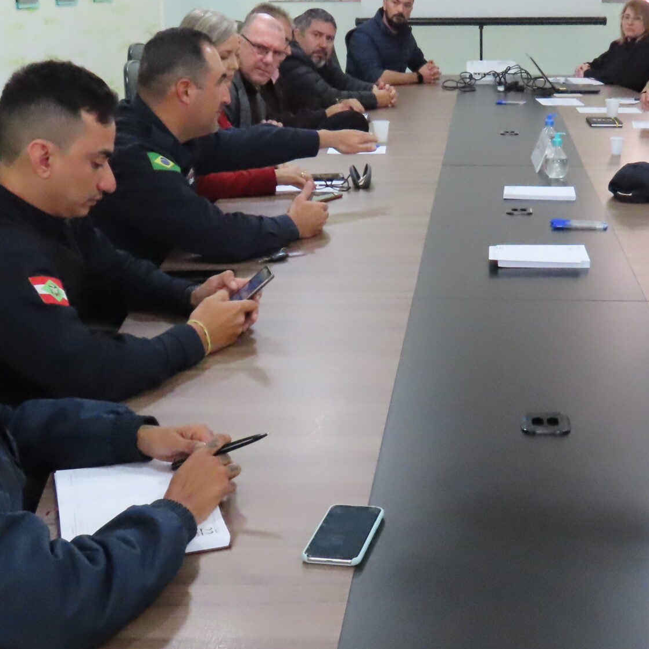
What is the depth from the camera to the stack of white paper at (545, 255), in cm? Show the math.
Opposite edges: (487, 255), (589, 257)
Real size across the line of sight ≈ 24.1 cm
Size in the image = √((589 - 487)² + (257 - 255)²) = 102 px
Focal length ≈ 1060 px
Depth = focal length · real size / size in the image = 1060 · 24.1 / 102 = 250.5 cm
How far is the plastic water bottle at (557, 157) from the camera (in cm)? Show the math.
Opposite edges: (556, 132), (556, 183)
Real size across the line of sight ≈ 16.5 cm
Size in the image = 183 - 132 = 51 px
Depth = focal length · real size / size in the image = 1060 · 16.5 / 51 = 342.9 cm
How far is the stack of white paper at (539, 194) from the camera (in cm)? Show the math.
Opposite edges: (503, 193), (576, 193)
Real size across the line of sight ≈ 22.1 cm
Size in the image = 576 - 503 = 73 px
Depth = focal length · real size / size in the image = 1060 · 22.1 / 73 = 320.9 cm
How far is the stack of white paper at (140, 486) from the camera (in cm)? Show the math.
Opposite edges: (55, 493), (221, 512)
Real size across the line of sight ≈ 21.9 cm
Size in the image = √((221 - 55)² + (512 - 493)²) = 167 px
Depth = focal length · real size / size in the image = 1060 · 21.9 / 167 = 139.0 cm
